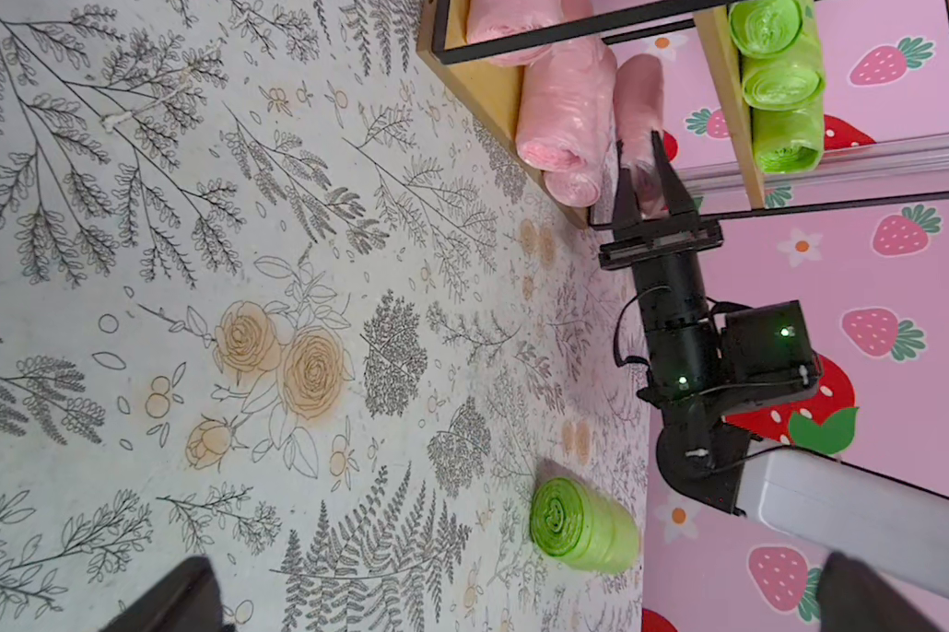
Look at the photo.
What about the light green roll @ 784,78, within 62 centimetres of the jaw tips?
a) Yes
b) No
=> a
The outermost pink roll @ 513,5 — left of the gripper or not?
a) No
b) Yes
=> b
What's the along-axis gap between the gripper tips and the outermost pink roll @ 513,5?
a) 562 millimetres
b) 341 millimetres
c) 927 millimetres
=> b
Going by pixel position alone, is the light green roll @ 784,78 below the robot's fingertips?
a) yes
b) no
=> b
